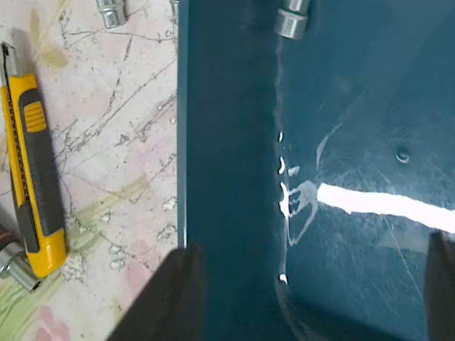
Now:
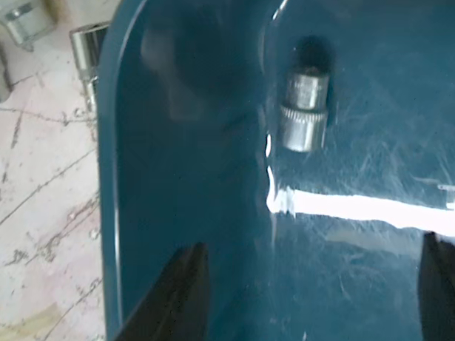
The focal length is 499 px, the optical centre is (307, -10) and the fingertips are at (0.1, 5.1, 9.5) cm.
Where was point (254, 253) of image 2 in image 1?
[270, 121]
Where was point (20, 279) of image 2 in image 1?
[123, 157]
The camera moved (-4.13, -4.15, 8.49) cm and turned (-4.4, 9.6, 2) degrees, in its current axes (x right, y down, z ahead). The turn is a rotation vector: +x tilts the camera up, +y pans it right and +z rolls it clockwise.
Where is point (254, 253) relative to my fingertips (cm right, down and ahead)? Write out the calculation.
Match in image 1: (270, 121)
Lens distortion: small
With the camera's turn undone = (270, 121) rotated by (4.4, -9.6, -2) degrees = (189, 86)
Disparity in y = 86 - 253 = -167 px
Pixels from centre = 86 - (-10) = 96 px
Depth = (focal length * move down - pixels from centre * move ahead) / disparity = (499 * (-4.15) - 96 * 8.49) / (-167) = (-2070.85 - 815.04) / (-167) = -2885.89 / (-167) = 17.3 cm
Right of the camera ≈ -1.8 cm
Down from the camera ≈ 8.5 cm
From the fingertips = (right, down, depth) - fingertips = (-1.8, 8.5, 17.3) - (0.1, 5.1, 9.5) = (-1.9, 3.4, 7.8) cm
Is that point where the fingertips would close? no
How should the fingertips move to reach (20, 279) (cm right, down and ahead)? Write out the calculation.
Match in image 1: (123, 157)
Lens distortion: small
With the camera's turn undone = (123, 157) rotated by (4.4, -9.6, -2) degrees = (33, 135)
Disparity in y = 135 - 279 = -144 px
Pixels from centre = 135 - (-10) = 145 px
Depth = (focal length * move down - pixels from centre * move ahead) / disparity = (499 * (-4.15) - 145 * 8.49) / (-144) = (-2070.85 - 1231.05) / (-144) = -3301.9 / (-144) = 22.9 cm
Right of the camera ≈ -13.2 cm
Down from the camera ≈ 12.4 cm
From the fingertips = (right, down, depth) - fingertips = (-13.2, 12.4, 22.9) - (0.1, 5.1, 9.5) = (-13.3, 7.3, 13.4) cm
Is that point where the fingertips would close? no
